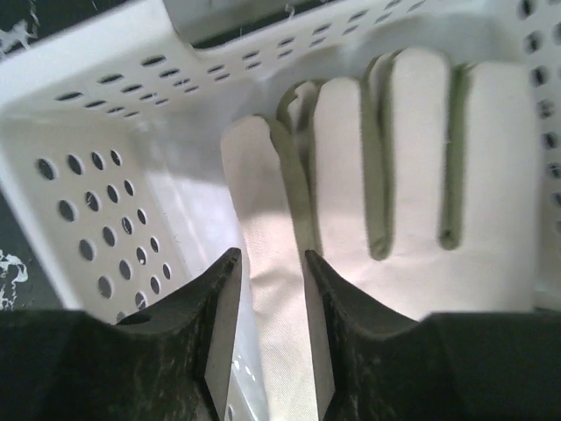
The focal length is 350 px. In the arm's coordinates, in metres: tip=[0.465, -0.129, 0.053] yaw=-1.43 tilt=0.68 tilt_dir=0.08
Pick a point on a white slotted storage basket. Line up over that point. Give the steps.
White slotted storage basket: pixel (116, 113)
Spot straight below the gripper: (270, 242)
Gap right in the image ≈ -0.064 m
Gap up in the image ≈ 0.061 m
Image right, in the arm's axes = (cos(yaw), sin(yaw)) = (cos(-1.43), sin(-1.43)) = (0.140, -0.990)
Image up, in the arm's axes = (-sin(yaw), cos(yaw)) = (0.990, 0.140)
Move = gap right * image right + gap up * image up = -0.064 * (0.140, -0.990) + 0.061 * (0.990, 0.140) = (0.051, 0.072) m
Goal = tip + move = (0.465, -0.129) + (0.051, 0.072) = (0.516, -0.057) m
Length of the move = sqrt(0.051^2 + 0.072^2) = 0.088 m
Lined up before the move (within 0.02 m)? 0.088 >= 0.02, so no
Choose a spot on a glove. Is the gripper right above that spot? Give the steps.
Glove: pixel (415, 193)
Spot straight below the gripper: (270, 242)
Gap right in the image ≈ 0.068 m
Gap up in the image ≈ 0.026 m
Image right, in the arm's axes = (cos(yaw), sin(yaw)) = (cos(-1.43), sin(-1.43)) = (0.140, -0.990)
Image up, in the arm's axes = (-sin(yaw), cos(yaw)) = (0.990, 0.140)
Move = gap right * image right + gap up * image up = 0.068 * (0.140, -0.990) + 0.026 * (0.990, 0.140) = (0.035, -0.064) m
Goal = tip + move = (0.465, -0.129) + (0.035, -0.064) = (0.500, -0.193) m
Length of the move = sqrt(0.035^2 + (-0.064)^2) = 0.073 m
Lined up (within 0.02 m)? 0.073 >= 0.02, so no
